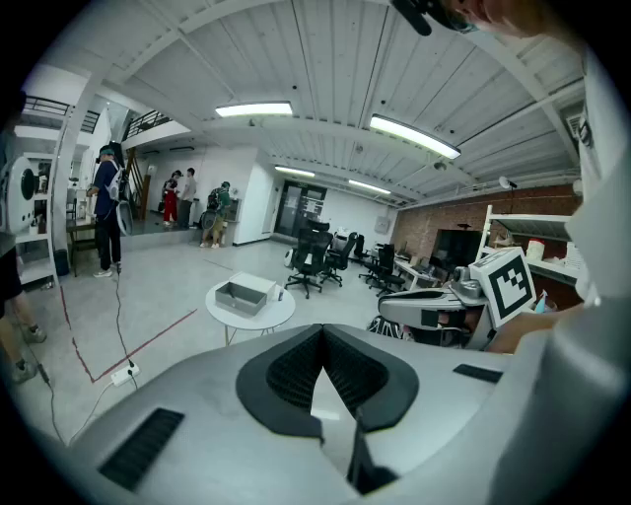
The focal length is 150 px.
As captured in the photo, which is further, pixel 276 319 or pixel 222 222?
pixel 222 222

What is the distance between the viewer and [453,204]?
2534mm

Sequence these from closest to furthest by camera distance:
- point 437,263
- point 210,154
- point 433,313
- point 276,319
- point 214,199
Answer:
point 433,313
point 276,319
point 437,263
point 214,199
point 210,154

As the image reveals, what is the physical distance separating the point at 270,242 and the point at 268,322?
16.257 ft

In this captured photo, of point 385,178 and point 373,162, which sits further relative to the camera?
point 385,178

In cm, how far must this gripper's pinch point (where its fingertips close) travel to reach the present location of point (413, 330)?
15.6

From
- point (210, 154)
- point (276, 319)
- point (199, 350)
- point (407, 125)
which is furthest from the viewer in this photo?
point (210, 154)

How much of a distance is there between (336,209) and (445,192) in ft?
10.873

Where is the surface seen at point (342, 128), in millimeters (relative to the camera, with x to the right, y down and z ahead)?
(401, -2008, 1998)

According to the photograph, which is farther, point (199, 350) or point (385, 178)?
point (385, 178)

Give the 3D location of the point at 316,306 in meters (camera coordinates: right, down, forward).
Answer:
(-0.013, 0.763, 2.032)

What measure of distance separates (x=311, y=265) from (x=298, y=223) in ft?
11.089

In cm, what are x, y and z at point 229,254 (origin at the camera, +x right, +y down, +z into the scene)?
(-196.1, 6.0, 302.0)

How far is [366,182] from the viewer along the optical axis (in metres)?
3.764

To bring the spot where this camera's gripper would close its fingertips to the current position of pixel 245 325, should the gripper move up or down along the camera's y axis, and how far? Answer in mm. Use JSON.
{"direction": "down", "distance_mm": 255}

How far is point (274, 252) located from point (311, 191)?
251.0 cm

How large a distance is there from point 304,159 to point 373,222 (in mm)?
3119

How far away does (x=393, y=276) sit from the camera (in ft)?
9.478

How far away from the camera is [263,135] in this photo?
2.750 m

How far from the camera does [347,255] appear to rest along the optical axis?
2.909 meters

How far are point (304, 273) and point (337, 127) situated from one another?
241.3cm

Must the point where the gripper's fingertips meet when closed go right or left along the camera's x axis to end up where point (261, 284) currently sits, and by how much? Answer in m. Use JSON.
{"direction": "left", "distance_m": 0.323}

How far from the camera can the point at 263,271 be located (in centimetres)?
272.1

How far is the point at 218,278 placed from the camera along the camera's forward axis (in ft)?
6.514

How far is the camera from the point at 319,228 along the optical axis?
1.969 metres

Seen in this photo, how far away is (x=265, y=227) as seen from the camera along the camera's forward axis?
5.140 metres

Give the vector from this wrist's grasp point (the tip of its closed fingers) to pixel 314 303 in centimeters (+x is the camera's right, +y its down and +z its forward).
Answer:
(-6.4, 68.5, 197.6)
